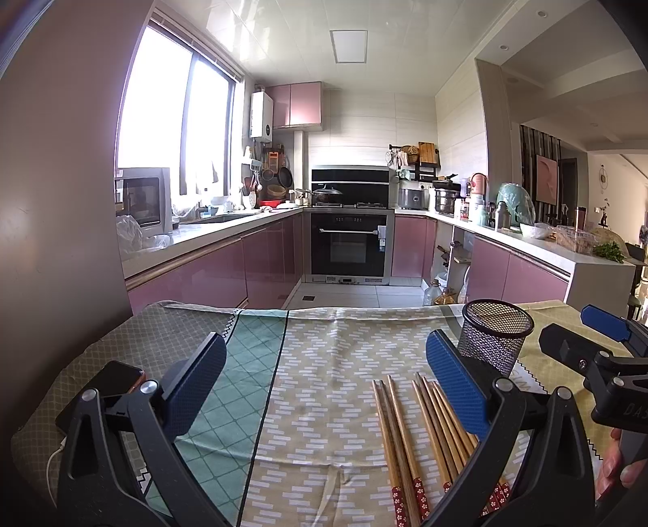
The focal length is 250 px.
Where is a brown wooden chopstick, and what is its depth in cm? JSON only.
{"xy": [410, 456], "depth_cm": 16.2}
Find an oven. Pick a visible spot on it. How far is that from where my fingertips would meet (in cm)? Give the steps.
Where the fingertips would meet: pixel (325, 328), depth ≈ 13.1 cm
Oven: pixel (349, 244), depth ≈ 248.7 cm
Ahead = object depth - fingertip depth = 248.7 - 13.1 = 235.6 cm
Right of the fingertips ≈ 24.1 cm
Down from the fingertips ≈ -22.1 cm
Total distance = √(ahead² + right² + down²) = √(235.6² + 24.1² + (-22.1)²) = 237.9 cm
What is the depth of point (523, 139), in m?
2.37
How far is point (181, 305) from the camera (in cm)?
42.3
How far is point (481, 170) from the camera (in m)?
1.62
